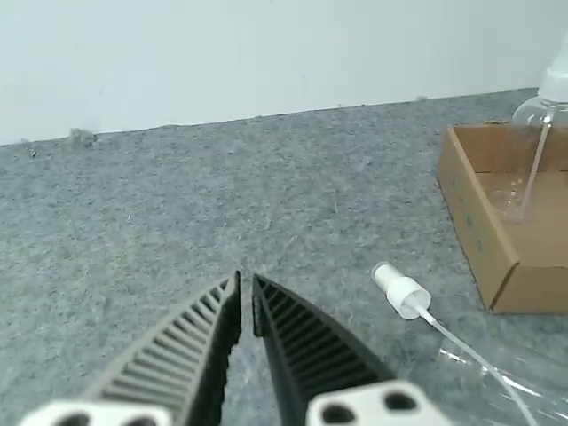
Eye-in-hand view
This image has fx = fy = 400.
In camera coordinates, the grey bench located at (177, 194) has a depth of 46.9 centimetres.
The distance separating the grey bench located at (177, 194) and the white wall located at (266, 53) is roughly 24.5 centimetres.
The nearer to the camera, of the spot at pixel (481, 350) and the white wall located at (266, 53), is the spot at pixel (481, 350).
